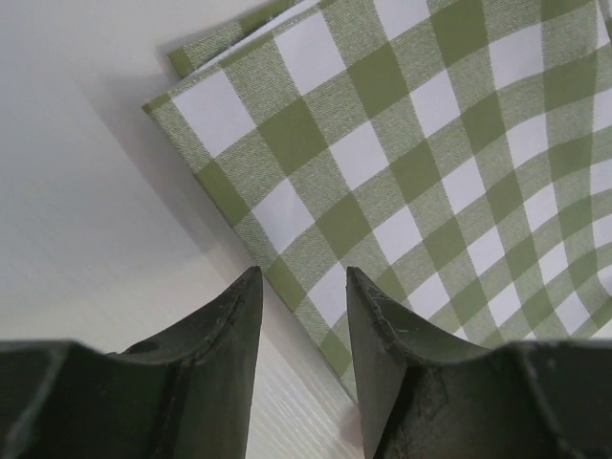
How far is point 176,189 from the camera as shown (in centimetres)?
15.0

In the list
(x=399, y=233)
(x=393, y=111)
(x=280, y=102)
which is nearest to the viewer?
(x=280, y=102)

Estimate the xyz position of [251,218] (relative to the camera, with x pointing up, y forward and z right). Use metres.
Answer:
(0.005, 0.166, -0.026)

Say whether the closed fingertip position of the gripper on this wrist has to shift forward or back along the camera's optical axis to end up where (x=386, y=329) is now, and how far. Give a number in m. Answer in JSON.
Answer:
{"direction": "back", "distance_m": 0.065}

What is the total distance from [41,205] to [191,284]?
64 mm

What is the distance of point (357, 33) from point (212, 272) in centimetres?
12.2

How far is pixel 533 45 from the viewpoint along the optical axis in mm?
191

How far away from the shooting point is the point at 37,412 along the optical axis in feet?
0.10

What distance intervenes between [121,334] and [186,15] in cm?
13.1

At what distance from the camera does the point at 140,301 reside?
15.9 centimetres

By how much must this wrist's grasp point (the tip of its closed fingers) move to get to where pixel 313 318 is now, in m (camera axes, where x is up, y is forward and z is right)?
(-0.028, 0.046, 0.004)

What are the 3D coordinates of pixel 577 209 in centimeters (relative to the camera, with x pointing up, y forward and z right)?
(1.4, 25.0, 18.2)

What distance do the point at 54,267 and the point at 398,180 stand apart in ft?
0.51

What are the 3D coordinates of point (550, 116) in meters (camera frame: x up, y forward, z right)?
(0.066, 0.212, 0.139)

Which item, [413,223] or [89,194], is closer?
[89,194]

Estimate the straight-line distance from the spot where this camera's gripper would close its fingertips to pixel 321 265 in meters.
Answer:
0.04

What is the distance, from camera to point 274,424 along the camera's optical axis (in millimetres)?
208

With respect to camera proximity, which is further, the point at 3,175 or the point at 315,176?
the point at 315,176

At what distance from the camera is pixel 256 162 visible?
160mm

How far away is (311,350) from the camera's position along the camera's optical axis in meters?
0.20

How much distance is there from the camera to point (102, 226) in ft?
0.47

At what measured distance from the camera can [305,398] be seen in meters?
0.21

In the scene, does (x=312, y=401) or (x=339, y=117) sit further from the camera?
(x=312, y=401)

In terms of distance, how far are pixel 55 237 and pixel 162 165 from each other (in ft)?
0.16

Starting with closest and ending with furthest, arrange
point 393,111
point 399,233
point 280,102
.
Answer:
1. point 280,102
2. point 393,111
3. point 399,233

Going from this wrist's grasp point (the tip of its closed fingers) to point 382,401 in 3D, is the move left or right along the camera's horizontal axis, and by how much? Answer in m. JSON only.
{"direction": "right", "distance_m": 0.018}

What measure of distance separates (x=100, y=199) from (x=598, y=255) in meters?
0.33
